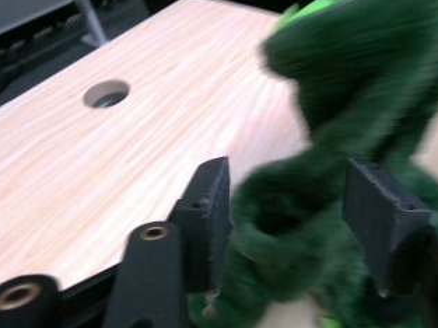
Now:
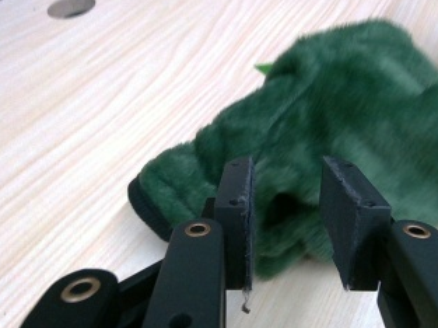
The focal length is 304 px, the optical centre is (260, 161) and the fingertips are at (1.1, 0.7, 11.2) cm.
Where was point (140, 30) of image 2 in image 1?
[175, 123]
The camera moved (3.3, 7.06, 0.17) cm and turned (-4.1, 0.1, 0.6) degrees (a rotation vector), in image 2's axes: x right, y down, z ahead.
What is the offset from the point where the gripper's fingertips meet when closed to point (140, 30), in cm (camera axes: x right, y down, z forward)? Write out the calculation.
In image 1: (175, 123)
Lens distortion: small
With the camera's turn undone = (175, 123) rotated by (4.1, -0.1, -0.6) degrees = (173, 102)
Shift in y = 102 - 30 = 72 px
Pixels from centre = 102 - 161 = -59 px
Depth = (focal length × move down - pixels from centre × move ahead) / shift = (304 × 7.06 - (-59) × 0.17) / 72 = (2146.24 - (-10.03)) / 72 = 2156.27 / 72 = 29.9 cm
Right of the camera ≈ -11.9 cm
Down from the camera ≈ -13.1 cm
Offset = (right, down, depth) - fingertips = (-11.9, -13.1, 29.9) - (1.1, 0.7, 11.2) = (-13.0, -13.8, 18.7) cm
If I closed now, would that point be between the fingertips? no
